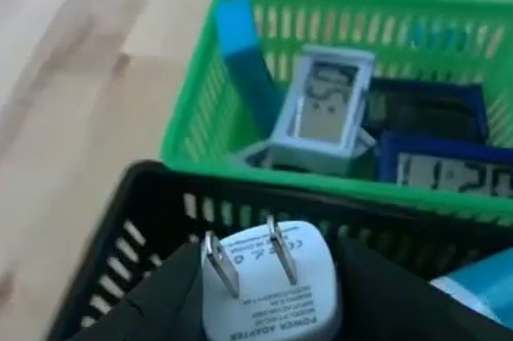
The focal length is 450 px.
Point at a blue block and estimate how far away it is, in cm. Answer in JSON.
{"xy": [236, 27], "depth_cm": 18.6}
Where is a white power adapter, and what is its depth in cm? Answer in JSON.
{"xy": [271, 308], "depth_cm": 8.9}
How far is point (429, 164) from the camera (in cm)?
17.8
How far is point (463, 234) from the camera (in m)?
0.142
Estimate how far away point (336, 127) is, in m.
0.194
